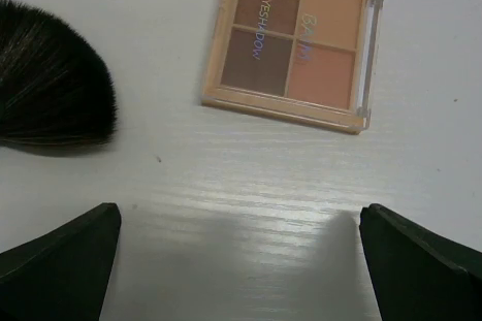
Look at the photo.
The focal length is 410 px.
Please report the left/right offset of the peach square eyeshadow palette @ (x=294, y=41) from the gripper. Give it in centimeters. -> right by 2.3 cm
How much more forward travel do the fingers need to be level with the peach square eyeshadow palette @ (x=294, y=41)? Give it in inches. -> approximately 2.6 in
